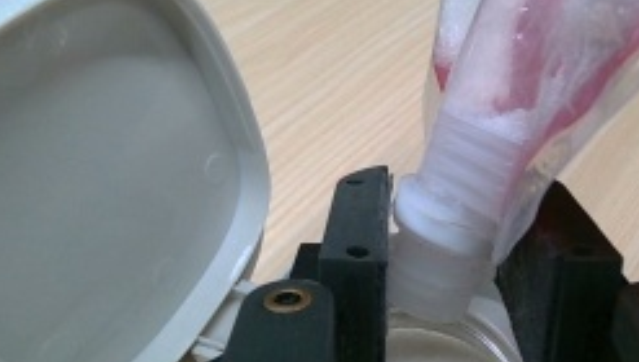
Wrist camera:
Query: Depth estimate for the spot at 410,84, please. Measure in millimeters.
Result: 371 millimeters
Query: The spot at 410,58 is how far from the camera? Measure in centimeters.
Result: 40 centimeters
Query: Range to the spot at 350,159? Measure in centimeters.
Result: 33 centimeters
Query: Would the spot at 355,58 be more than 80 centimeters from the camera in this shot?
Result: No
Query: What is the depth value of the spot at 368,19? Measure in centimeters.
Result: 44 centimeters
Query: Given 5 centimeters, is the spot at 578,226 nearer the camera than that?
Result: No
